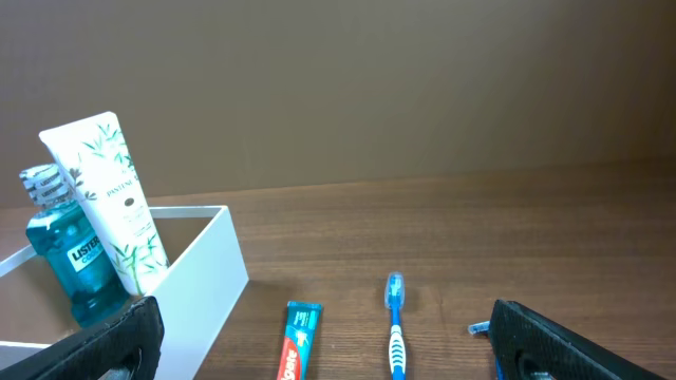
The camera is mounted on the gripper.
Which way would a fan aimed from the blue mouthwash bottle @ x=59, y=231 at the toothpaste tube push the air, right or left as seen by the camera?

Right.

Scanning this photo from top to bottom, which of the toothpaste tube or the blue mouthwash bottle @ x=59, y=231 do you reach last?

The toothpaste tube.

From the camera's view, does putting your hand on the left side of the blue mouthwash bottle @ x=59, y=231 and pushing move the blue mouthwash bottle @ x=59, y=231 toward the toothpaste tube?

Yes.

